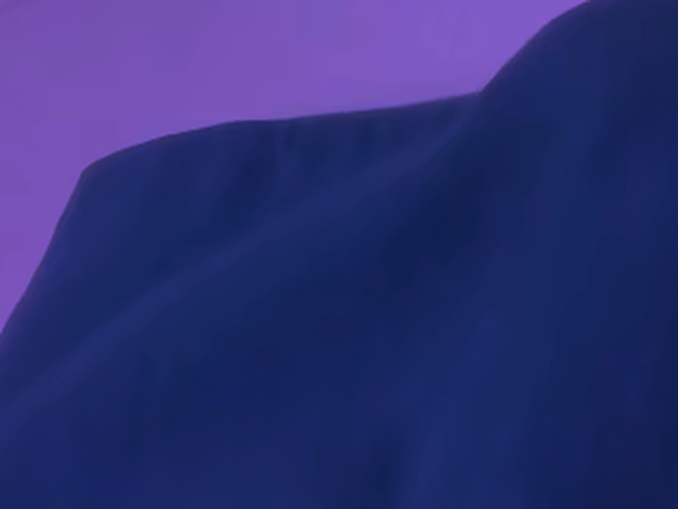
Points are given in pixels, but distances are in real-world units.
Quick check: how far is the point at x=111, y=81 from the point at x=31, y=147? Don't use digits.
four centimetres
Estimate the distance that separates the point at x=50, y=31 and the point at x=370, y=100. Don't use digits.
twenty-two centimetres
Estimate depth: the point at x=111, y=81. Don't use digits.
fifty-one centimetres
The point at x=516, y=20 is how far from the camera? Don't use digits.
thirty-seven centimetres
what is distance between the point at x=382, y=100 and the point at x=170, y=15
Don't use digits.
fourteen centimetres
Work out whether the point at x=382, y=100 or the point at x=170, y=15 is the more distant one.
the point at x=170, y=15
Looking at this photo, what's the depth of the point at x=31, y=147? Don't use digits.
fifty-three centimetres
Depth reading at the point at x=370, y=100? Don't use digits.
forty centimetres
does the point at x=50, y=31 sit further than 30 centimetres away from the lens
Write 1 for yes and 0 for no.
1
